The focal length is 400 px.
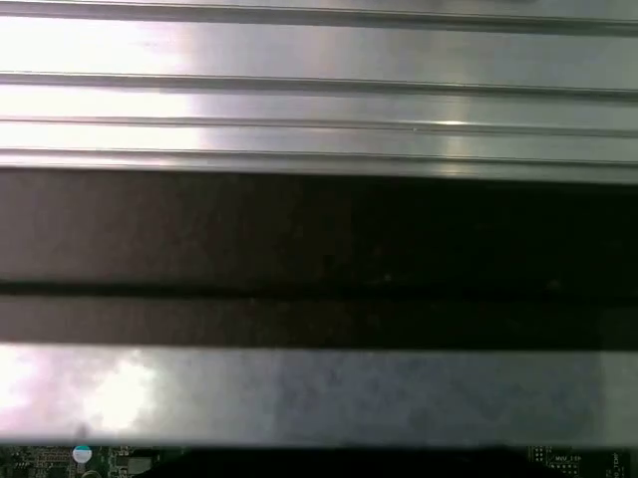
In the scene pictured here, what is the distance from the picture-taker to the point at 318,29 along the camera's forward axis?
210mm

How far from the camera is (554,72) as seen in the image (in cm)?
21.4

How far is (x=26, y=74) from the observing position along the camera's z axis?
0.654 ft

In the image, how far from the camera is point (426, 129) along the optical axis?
0.698 ft

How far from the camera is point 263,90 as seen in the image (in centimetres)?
20.9

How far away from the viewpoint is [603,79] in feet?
0.703

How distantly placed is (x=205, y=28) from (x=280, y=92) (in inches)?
2.03

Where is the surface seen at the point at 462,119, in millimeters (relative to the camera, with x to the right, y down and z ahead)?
(78, -68, 214)

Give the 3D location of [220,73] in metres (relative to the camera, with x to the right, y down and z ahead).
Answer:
(-0.051, -0.090, 0.206)

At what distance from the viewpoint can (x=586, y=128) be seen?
0.702 ft

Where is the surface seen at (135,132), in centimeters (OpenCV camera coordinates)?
(-9.5, -5.8, 20.5)

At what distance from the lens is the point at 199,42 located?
206mm

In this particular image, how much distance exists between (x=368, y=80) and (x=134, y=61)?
12.3cm

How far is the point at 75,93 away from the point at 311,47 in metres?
0.126

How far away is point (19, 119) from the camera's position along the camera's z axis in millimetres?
200

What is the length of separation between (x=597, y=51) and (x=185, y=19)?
224 mm

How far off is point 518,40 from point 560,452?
0.209 m

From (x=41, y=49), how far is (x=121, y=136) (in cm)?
5.9
